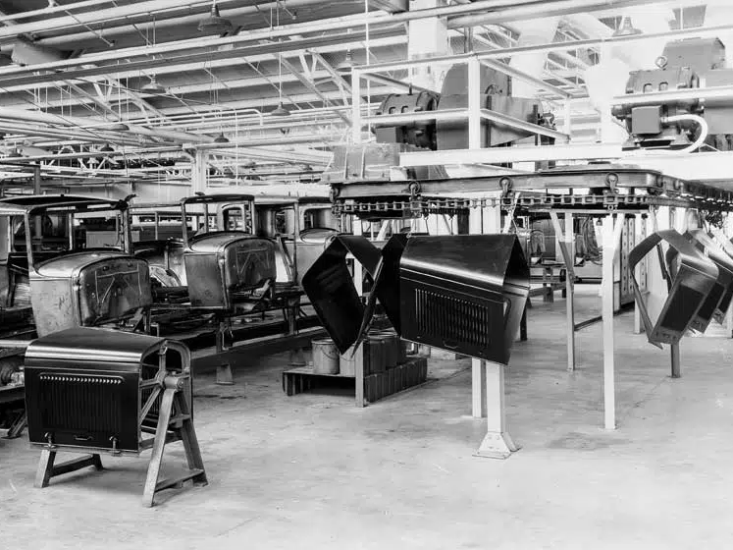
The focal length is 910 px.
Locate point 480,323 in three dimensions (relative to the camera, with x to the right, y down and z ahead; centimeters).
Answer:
(75, 32, 608)

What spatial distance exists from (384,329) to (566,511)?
18.9 feet

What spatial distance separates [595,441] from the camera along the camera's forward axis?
7.12 meters

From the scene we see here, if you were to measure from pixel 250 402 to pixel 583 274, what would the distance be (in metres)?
16.2

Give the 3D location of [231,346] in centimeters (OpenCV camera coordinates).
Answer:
(-151, 80, 1015)

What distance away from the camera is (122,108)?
21.4 meters

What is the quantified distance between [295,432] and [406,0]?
493 cm

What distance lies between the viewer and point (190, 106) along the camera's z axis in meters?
19.9

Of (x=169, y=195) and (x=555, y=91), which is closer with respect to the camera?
(x=555, y=91)

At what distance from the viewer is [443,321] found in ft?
20.4

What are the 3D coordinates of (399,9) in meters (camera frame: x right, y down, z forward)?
(0.35, -2.81, 9.73)

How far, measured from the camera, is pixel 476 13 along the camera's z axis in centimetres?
987

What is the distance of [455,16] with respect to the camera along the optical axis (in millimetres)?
9871

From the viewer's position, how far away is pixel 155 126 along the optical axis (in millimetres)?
21504

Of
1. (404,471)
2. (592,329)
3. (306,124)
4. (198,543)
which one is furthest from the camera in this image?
(306,124)

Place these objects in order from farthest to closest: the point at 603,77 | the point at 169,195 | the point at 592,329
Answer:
1. the point at 169,195
2. the point at 592,329
3. the point at 603,77

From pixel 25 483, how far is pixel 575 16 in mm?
8250

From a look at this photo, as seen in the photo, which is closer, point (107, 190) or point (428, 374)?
point (428, 374)

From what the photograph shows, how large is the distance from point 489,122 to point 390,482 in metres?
3.12

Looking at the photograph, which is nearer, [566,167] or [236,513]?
[236,513]

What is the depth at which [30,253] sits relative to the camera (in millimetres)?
7532

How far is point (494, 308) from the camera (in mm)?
6013

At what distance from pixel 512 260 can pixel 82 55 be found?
8409 mm
